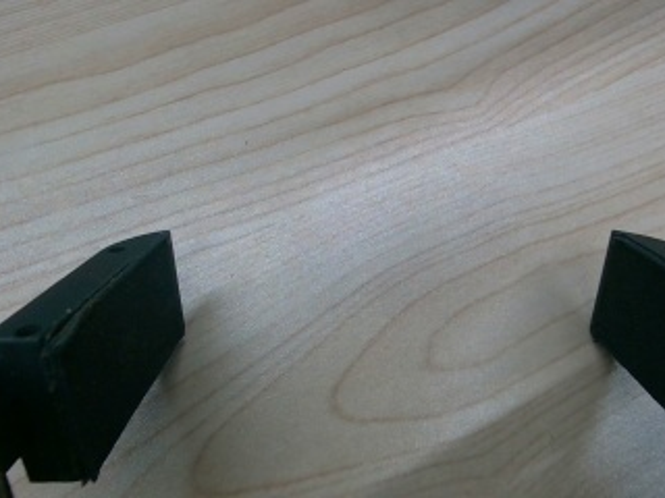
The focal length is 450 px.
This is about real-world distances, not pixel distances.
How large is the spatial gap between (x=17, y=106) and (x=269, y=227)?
3.45 inches

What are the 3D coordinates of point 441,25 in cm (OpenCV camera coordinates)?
(3.6, -7.3, 14.6)

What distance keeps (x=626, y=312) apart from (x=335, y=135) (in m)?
0.084

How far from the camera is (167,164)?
128mm

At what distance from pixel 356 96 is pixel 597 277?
83 millimetres

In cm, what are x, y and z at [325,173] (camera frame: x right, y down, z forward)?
(-0.2, -2.1, 12.5)

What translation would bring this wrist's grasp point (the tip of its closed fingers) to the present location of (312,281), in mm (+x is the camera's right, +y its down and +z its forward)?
(-19, 6, 1)

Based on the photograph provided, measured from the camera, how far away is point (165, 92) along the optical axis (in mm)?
138

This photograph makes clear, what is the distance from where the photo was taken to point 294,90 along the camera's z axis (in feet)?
0.449

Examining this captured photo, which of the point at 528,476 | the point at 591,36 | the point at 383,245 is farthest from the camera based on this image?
the point at 591,36

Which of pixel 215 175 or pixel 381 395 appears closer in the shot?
pixel 381 395

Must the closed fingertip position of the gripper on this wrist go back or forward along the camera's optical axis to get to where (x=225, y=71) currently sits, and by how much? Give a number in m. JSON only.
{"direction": "forward", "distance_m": 0.029}

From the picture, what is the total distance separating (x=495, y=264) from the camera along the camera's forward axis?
113mm

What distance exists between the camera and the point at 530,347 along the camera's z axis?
10.4cm

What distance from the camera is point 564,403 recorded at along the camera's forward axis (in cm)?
9.8

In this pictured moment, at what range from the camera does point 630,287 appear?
0.079m

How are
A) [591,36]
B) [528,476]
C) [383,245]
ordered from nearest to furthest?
[528,476]
[383,245]
[591,36]

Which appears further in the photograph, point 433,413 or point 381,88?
point 381,88

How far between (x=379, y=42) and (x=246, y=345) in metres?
0.102

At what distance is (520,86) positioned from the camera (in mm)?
135

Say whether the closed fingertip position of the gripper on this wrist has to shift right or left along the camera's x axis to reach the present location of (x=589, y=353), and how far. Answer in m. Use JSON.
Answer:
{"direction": "right", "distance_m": 0.045}

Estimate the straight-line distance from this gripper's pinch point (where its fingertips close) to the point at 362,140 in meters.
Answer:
0.038

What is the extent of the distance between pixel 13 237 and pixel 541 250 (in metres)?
0.136

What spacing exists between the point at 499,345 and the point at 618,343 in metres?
0.026

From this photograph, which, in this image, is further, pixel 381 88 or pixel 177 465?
pixel 381 88

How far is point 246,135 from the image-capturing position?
0.130 metres

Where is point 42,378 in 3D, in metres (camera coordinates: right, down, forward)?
(-0.037, 0.017, 0.060)
